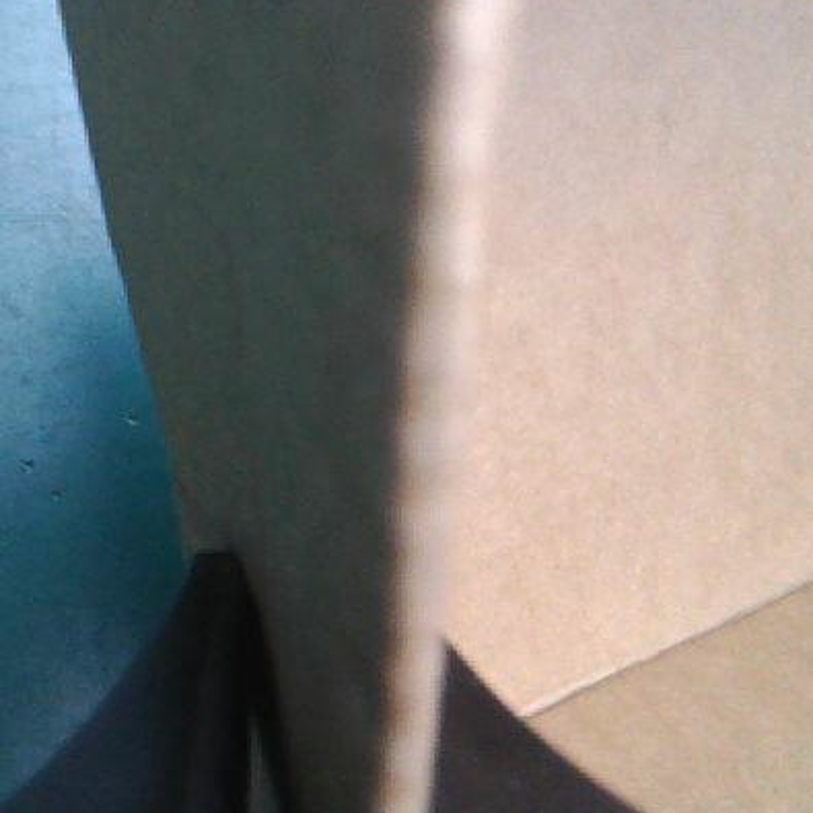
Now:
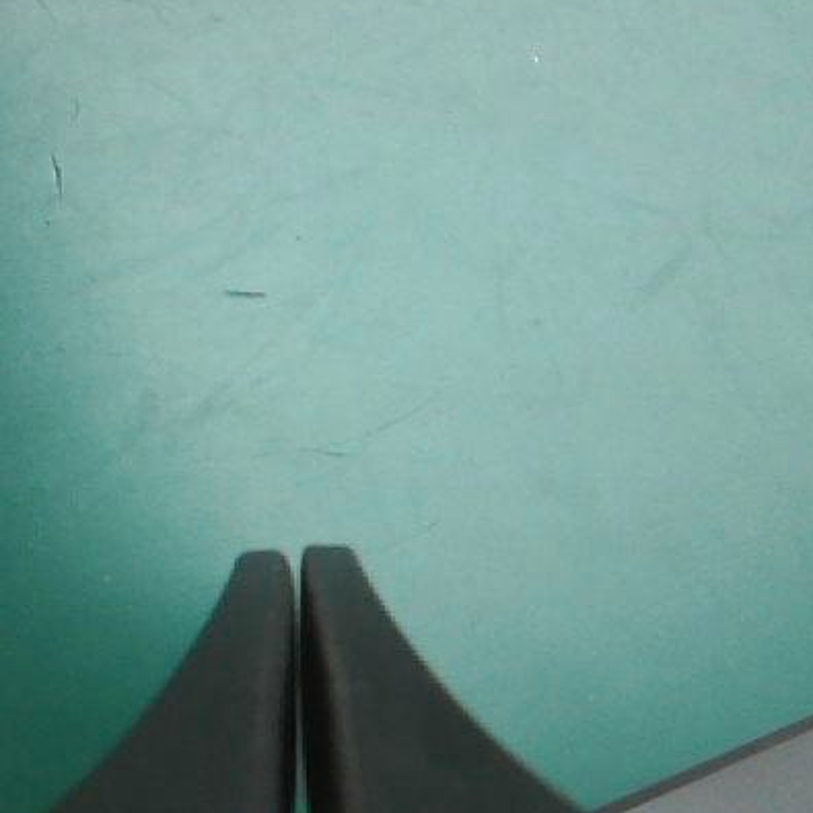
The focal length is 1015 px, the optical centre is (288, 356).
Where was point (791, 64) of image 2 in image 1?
out of view
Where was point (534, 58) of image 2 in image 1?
out of view
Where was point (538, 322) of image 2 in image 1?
out of view
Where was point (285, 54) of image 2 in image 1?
out of view
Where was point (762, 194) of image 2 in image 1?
out of view
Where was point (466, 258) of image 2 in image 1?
out of view
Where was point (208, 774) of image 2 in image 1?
on the gripper
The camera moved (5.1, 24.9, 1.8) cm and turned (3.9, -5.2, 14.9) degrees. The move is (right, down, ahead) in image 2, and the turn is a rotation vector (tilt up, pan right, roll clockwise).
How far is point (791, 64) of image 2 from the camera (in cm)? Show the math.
Same point in image 1: out of view, so can't triangulate
Depth by eye ~ 26.0 cm
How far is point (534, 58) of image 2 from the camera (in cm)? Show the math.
Same point in image 1: out of view, so can't triangulate
Depth by eye ~ 25.1 cm
